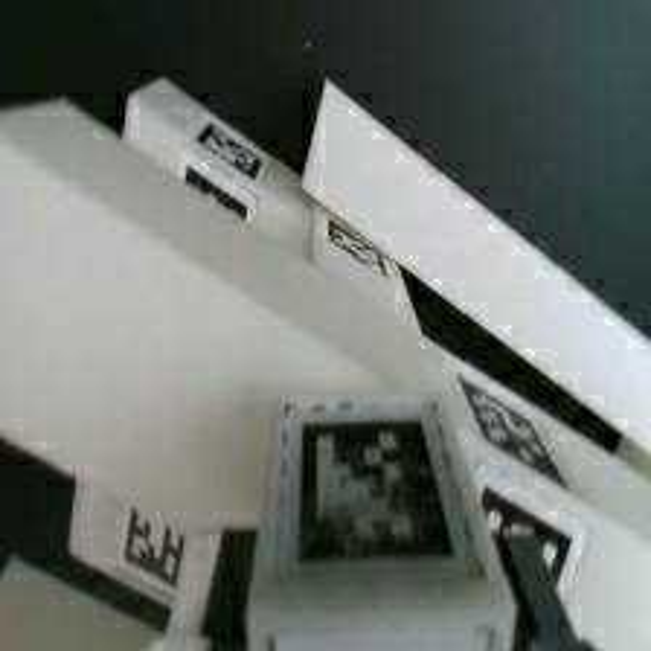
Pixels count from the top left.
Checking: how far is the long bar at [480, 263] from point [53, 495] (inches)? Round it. 7in.
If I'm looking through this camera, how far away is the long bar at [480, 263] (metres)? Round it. 0.16m.
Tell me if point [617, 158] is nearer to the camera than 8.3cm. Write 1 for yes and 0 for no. 0
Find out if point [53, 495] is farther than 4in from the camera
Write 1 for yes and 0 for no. 1
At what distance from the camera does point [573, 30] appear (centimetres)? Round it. 17cm.
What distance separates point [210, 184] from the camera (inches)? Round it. 6in.
